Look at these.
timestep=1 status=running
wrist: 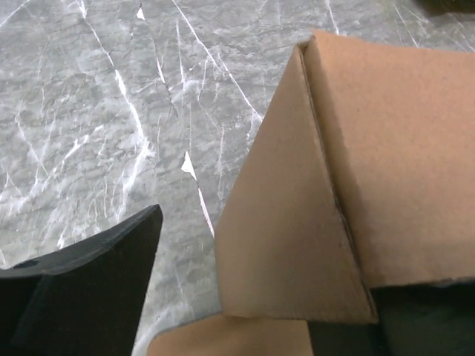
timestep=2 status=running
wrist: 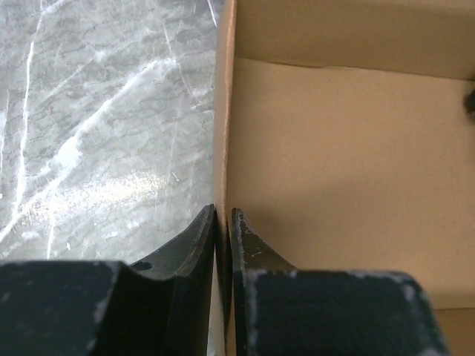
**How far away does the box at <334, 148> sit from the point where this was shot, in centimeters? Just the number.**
20.2

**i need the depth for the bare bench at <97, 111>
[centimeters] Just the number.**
18.7

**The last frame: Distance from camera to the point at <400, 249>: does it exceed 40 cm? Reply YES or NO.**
NO.

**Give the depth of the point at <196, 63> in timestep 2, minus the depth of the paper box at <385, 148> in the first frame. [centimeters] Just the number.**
13.9

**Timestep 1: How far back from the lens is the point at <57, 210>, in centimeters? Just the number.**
21.8

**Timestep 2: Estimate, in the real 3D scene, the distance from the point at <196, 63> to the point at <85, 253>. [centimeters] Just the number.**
14.4

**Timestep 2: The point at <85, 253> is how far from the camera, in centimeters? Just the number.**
17.7

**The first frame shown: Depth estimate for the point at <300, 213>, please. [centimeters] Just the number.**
7.8

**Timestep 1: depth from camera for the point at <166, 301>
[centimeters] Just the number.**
20.5

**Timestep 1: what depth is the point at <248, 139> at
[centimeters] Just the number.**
27.6

